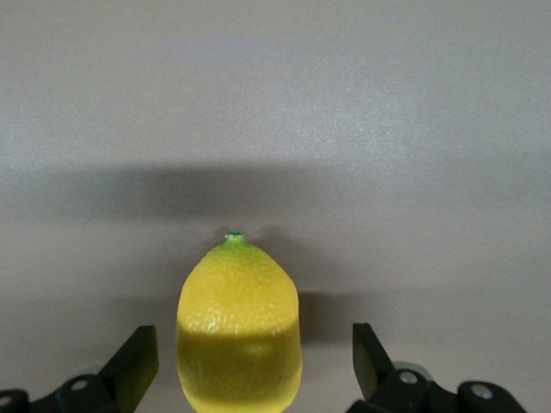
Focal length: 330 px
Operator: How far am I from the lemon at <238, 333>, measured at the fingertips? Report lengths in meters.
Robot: My estimate: 0.031 meters.
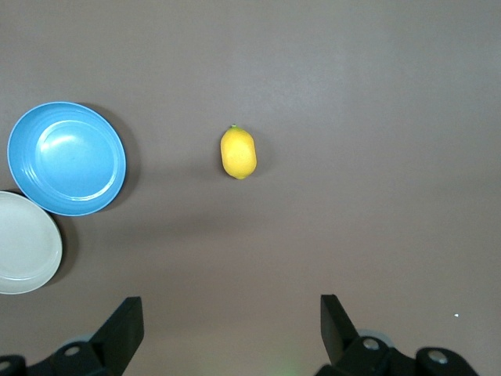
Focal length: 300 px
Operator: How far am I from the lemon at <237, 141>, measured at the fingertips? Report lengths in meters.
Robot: My estimate: 0.357 meters.
